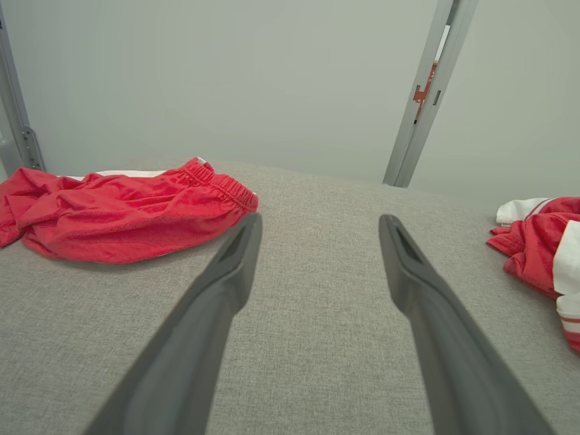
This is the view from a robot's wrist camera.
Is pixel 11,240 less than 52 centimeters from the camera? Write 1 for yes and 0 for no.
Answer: 1
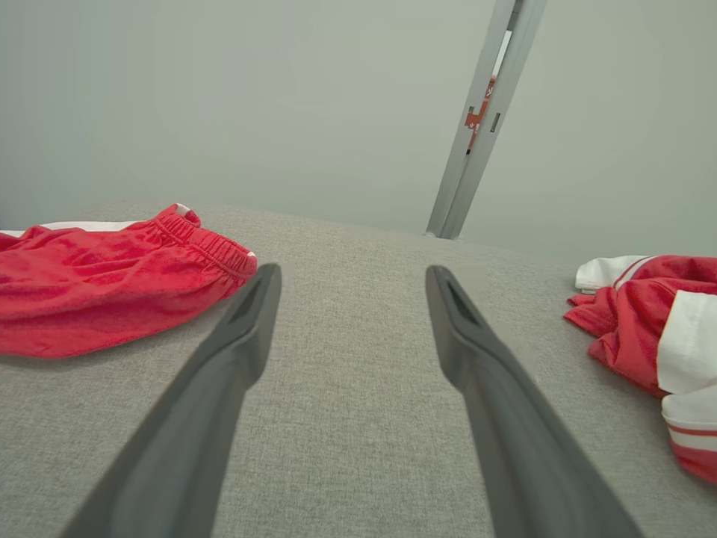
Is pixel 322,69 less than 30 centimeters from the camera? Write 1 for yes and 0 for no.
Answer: 0
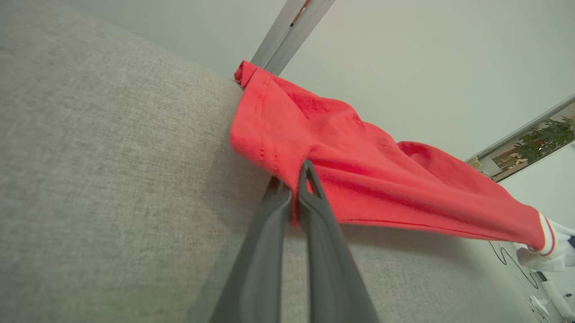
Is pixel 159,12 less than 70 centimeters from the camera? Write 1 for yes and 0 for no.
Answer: 1
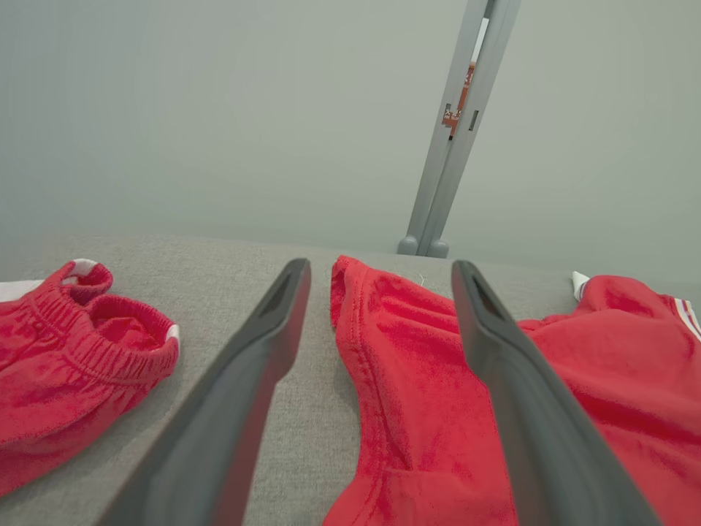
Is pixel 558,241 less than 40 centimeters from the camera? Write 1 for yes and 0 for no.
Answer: 0
